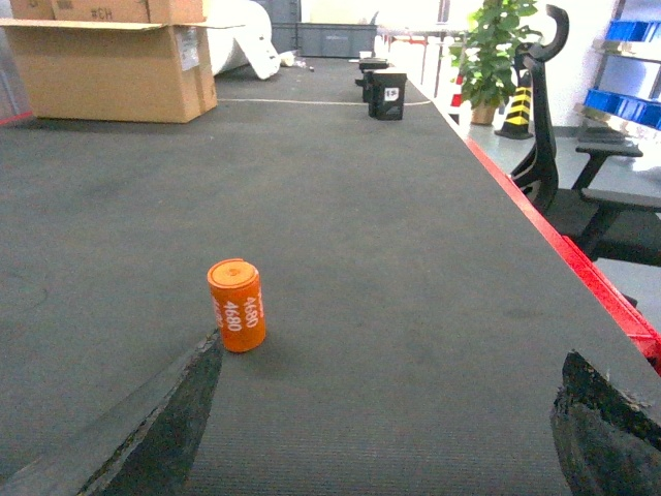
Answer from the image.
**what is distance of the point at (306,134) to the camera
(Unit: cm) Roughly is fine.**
approx. 109 cm

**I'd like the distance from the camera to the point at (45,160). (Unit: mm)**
approx. 881 mm

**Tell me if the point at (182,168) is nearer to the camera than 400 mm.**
no

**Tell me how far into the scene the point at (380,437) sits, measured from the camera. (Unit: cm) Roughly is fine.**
approx. 33 cm

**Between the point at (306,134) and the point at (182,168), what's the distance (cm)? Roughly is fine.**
approx. 36 cm

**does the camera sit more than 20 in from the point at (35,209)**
yes

